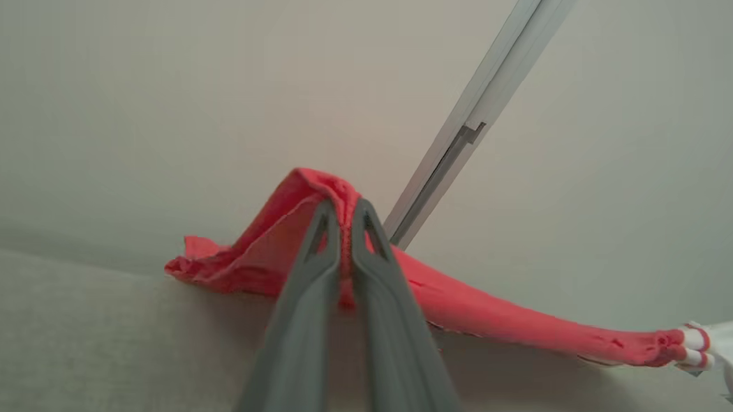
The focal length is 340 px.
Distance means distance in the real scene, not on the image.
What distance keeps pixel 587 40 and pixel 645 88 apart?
13.8cm

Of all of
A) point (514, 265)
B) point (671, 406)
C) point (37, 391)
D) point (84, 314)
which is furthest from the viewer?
point (514, 265)

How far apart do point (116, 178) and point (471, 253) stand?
54.7 cm

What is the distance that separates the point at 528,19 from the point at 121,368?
512 mm

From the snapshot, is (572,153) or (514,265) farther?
(514,265)

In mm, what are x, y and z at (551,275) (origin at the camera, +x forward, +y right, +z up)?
(670, 354, -133)

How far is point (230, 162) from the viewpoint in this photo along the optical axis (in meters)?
0.43

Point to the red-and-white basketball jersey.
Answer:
(500,317)

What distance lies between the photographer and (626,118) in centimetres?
51.2

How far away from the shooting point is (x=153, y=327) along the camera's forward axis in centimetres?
19.8

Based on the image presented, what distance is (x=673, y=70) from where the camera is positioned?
0.48m

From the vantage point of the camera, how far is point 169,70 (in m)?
0.36

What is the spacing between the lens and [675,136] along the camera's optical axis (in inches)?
21.53

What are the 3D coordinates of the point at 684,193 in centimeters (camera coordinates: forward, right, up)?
(62.0, 57.9, 2.3)

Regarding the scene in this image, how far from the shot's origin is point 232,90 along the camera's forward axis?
1.270 ft

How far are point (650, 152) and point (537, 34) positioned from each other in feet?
1.01

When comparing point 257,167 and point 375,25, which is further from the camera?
point 257,167

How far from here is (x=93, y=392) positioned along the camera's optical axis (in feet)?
0.50
